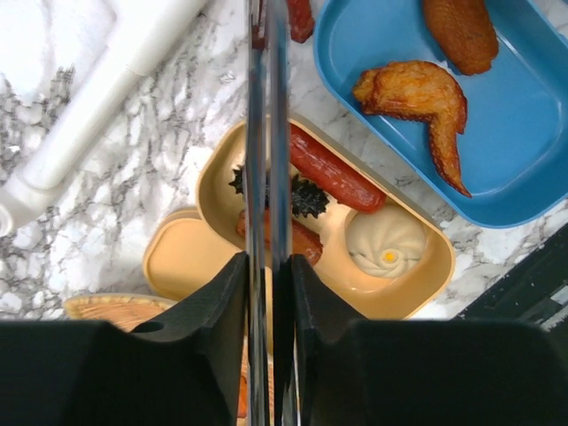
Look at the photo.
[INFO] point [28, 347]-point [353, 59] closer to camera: point [28, 347]
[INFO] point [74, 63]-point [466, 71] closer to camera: point [466, 71]
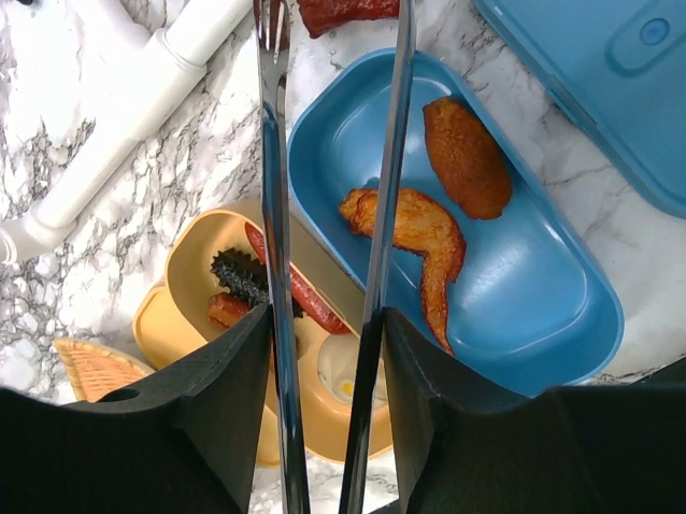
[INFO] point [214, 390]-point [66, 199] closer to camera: point [214, 390]
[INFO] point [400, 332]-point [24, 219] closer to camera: point [400, 332]
